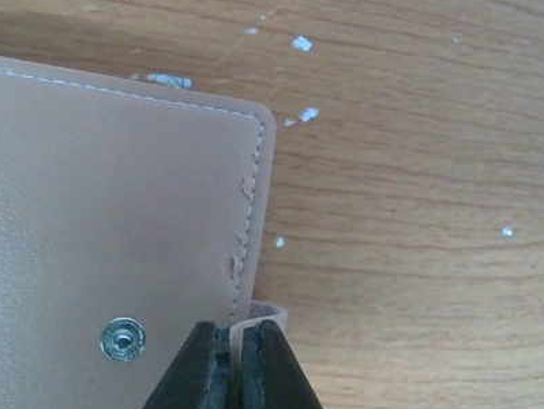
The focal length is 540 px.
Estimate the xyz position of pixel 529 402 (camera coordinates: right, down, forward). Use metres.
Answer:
(0.071, 0.054, 0.156)

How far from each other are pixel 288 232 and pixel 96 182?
5.1cm

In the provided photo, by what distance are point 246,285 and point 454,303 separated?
64mm

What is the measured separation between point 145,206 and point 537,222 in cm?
10.9

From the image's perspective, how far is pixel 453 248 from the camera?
0.147 m

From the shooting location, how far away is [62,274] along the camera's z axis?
103 millimetres

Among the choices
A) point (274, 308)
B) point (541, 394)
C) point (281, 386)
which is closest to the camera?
point (281, 386)

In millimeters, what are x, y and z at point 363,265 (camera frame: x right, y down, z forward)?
(23, 15, 141)

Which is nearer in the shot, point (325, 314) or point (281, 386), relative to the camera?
point (281, 386)

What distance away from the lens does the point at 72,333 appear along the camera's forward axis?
0.105 metres

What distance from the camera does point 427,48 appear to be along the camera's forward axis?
0.463 feet

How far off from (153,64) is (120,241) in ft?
0.145

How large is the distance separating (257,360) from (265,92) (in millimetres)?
74

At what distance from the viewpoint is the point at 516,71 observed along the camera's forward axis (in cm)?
14.8

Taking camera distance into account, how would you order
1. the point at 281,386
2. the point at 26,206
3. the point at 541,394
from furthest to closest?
the point at 541,394
the point at 26,206
the point at 281,386

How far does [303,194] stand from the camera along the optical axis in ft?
0.444

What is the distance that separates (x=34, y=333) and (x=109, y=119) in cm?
4.4

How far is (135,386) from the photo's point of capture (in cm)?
10.9

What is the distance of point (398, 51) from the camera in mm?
139

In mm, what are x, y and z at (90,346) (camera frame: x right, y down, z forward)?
(-36, 28, 106)

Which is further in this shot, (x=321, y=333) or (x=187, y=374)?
(x=321, y=333)

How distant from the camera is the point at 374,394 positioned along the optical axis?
5.68 inches

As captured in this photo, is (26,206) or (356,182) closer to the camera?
(26,206)
